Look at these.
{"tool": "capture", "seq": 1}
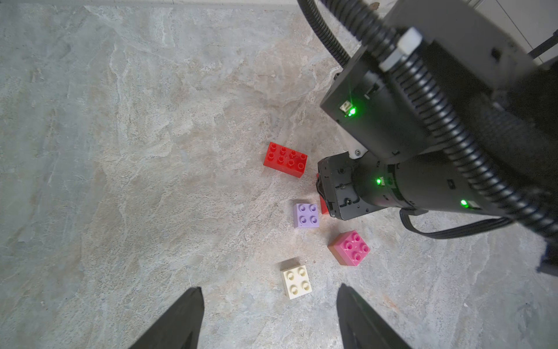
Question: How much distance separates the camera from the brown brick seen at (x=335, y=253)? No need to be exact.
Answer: 271 mm

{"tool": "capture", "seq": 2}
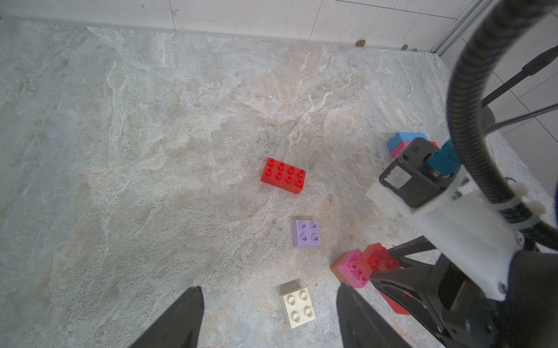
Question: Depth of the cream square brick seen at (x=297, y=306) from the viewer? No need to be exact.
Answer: 224 mm

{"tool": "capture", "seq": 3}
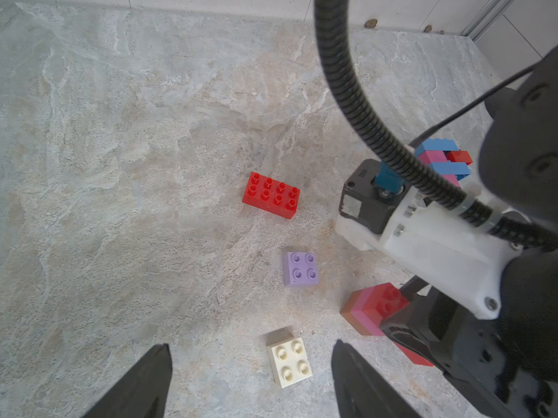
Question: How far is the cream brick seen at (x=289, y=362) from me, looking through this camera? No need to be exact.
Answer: 204 mm

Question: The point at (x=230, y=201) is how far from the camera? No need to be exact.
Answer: 267 mm

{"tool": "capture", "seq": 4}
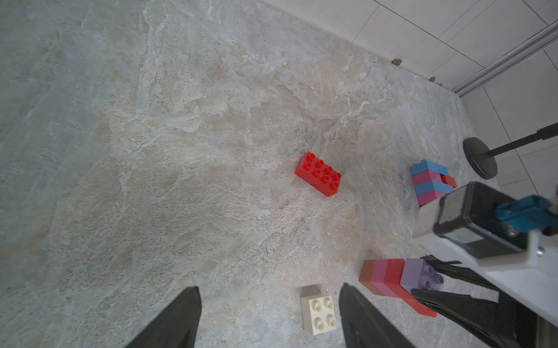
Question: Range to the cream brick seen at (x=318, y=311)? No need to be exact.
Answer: 211 mm

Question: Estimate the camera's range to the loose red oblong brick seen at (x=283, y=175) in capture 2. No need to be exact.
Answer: 284 mm

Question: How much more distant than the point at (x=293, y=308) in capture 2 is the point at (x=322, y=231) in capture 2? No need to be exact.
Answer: 57 mm

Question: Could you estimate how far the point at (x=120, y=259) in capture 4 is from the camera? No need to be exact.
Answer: 171 mm

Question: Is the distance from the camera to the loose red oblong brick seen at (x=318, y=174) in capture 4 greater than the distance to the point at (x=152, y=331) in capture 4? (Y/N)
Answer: Y

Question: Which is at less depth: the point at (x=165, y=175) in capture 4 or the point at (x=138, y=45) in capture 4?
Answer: the point at (x=165, y=175) in capture 4

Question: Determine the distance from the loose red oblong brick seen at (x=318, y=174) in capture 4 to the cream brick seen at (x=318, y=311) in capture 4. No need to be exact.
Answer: 149 mm

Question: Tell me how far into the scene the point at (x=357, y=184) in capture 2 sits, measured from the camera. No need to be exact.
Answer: 326 mm

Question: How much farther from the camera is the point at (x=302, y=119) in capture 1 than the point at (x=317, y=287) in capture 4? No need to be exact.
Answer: 107 mm

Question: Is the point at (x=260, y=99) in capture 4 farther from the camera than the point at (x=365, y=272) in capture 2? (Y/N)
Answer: Y

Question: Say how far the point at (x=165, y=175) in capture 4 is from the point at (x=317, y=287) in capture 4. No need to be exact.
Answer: 209 mm

